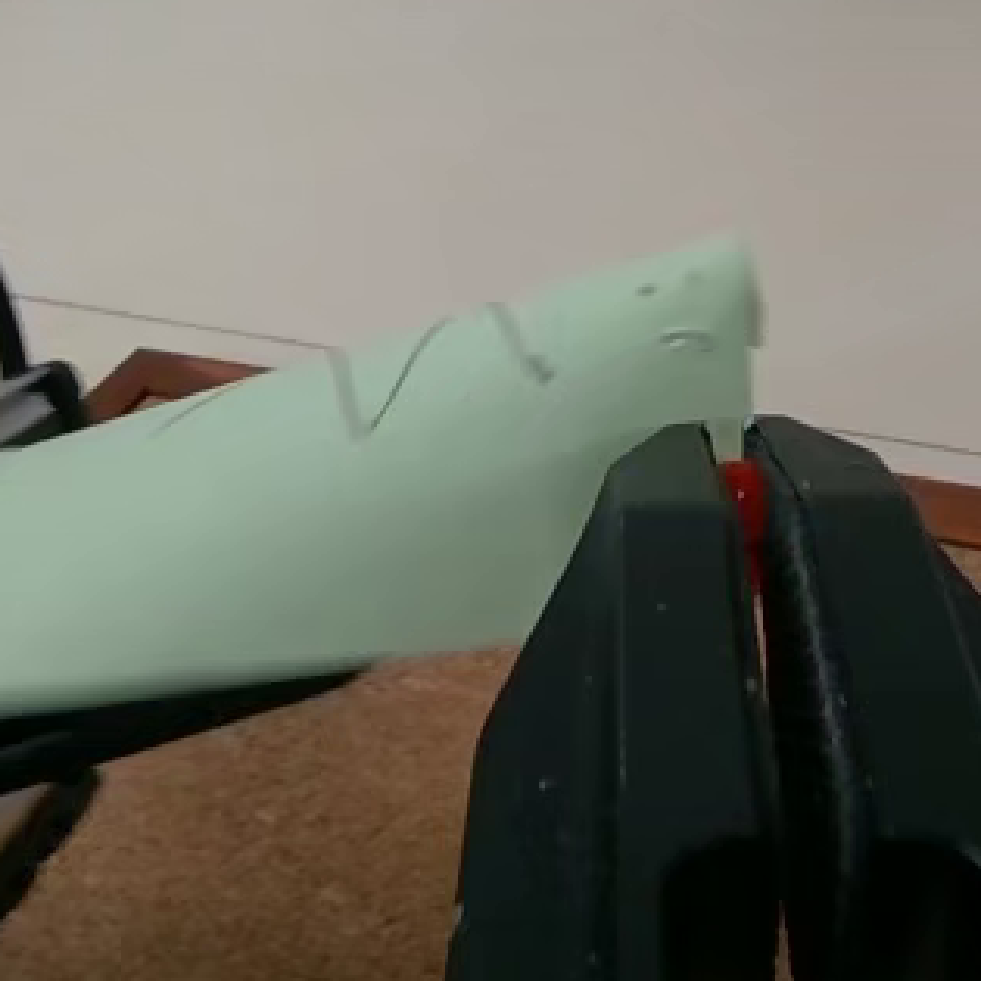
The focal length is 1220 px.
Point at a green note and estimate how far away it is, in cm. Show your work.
Position in the image: (341, 509)
Edges: (265, 376), (352, 665)
Size in the image = sqrt((352 - 265)^2 + (665 - 376)^2) = 302 px
Actual size: about 3.3 cm
Distance = focal length * actual size / size in the image = 1220 * 3.3 / 302 = 13.3 cm
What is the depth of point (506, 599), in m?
0.120
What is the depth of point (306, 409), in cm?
12.8
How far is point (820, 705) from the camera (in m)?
0.067
